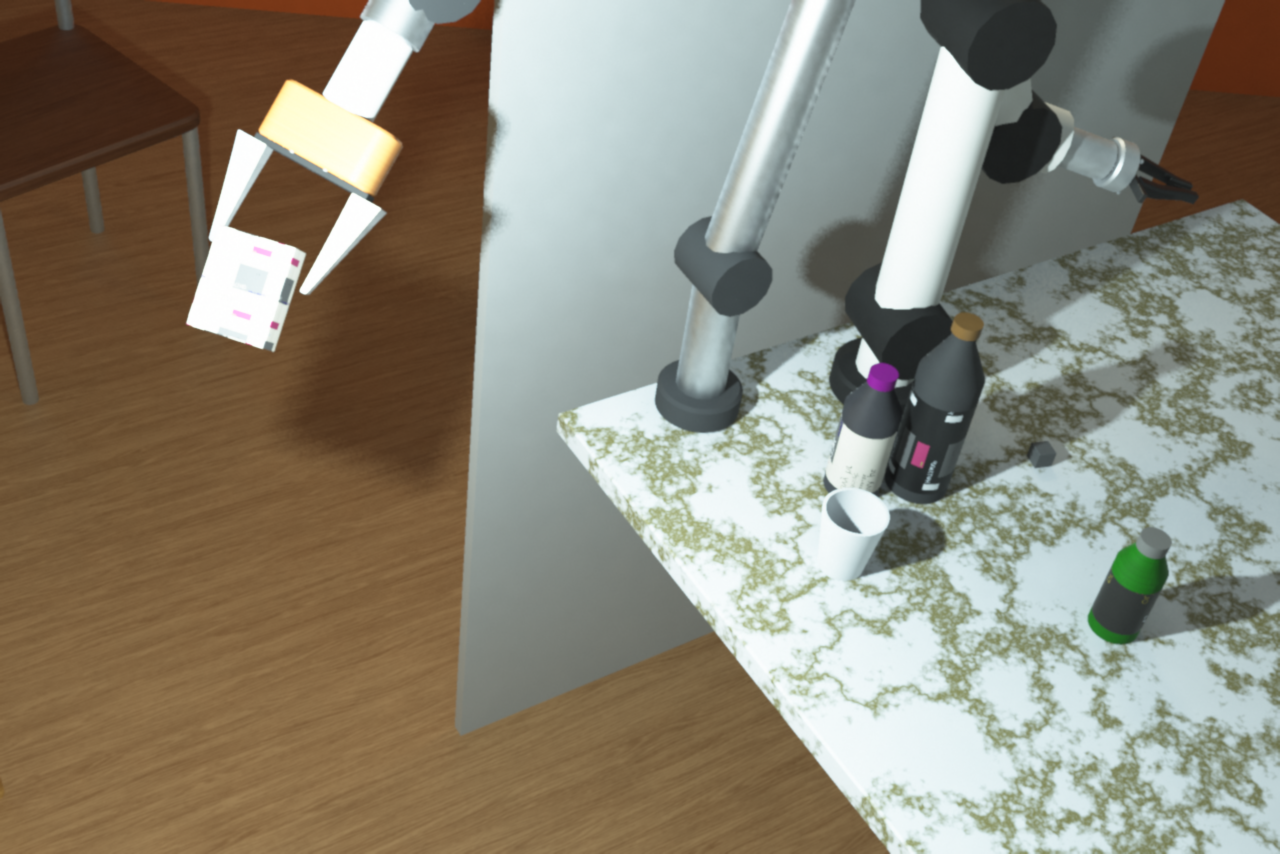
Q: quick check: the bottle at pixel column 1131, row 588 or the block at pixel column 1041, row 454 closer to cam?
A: The bottle is closest.
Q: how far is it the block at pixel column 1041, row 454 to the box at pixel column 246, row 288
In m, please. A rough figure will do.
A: It comes to 0.9 metres.
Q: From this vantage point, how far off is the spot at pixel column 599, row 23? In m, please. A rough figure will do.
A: Estimated at 1.5 metres.
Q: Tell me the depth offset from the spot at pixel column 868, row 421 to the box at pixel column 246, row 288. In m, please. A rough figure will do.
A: That's about -0.3 metres.
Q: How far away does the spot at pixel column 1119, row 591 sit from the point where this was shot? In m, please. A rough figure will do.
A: That's 1.5 metres.
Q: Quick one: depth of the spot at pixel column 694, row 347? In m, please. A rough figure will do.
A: Around 1.6 metres.
